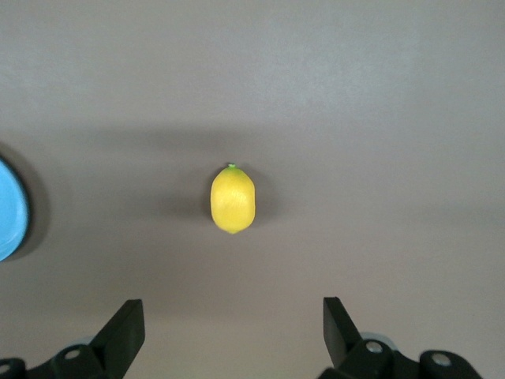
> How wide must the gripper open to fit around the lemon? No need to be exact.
0.06 meters
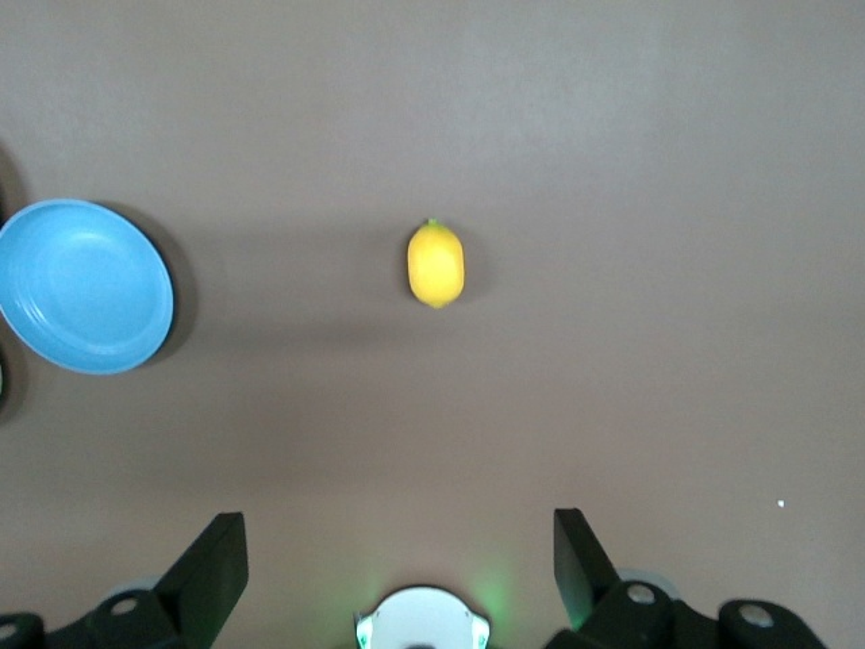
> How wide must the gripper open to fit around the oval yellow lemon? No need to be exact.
0.06 meters
